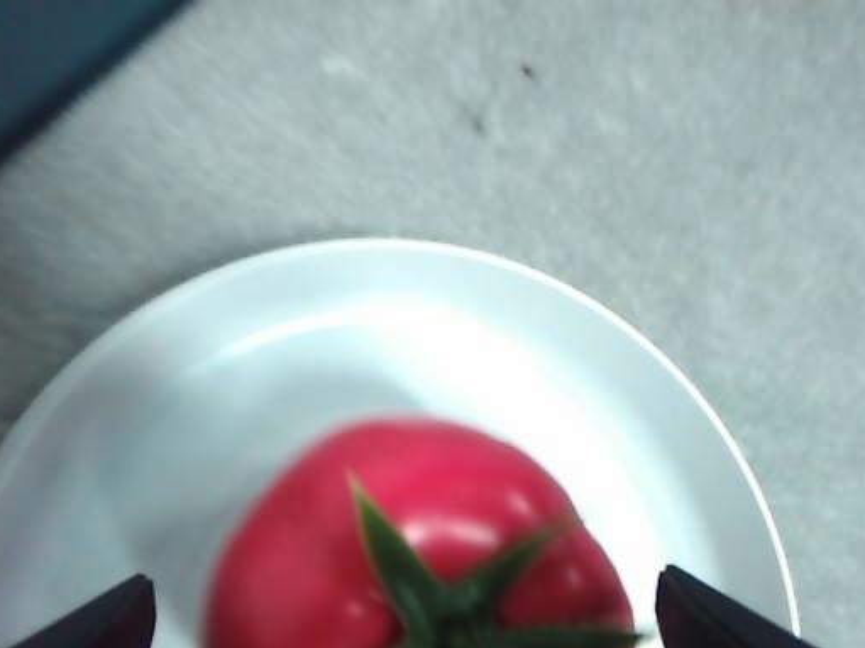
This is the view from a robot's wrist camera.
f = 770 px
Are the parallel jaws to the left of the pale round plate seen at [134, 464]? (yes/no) no
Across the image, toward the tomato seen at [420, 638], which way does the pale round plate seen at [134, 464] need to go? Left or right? right
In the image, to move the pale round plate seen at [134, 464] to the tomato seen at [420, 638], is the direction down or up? down
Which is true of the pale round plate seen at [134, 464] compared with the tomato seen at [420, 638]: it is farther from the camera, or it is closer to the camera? farther
